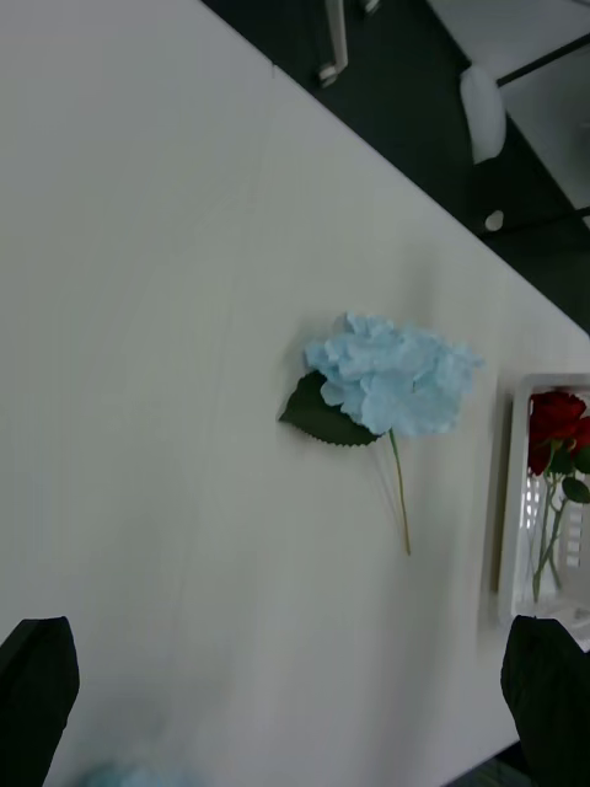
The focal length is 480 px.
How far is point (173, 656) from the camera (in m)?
0.364
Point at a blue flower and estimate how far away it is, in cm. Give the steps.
Location: (380, 375)
Edges: (308, 345), (460, 406)
Span in pixels = sqrt((460 - 308)**2 + (406 - 345)**2) = 164 px
Physical span ~ 15.1 cm
Depth = focal length * physical span / span in pixels = 480 * 15.1 / 164 = 44.2 cm
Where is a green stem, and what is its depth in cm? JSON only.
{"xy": [406, 529], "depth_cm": 56.1}
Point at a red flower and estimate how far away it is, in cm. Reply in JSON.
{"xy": [552, 416], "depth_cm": 67.5}
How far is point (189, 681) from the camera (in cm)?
37.3
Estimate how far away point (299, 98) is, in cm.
45.4
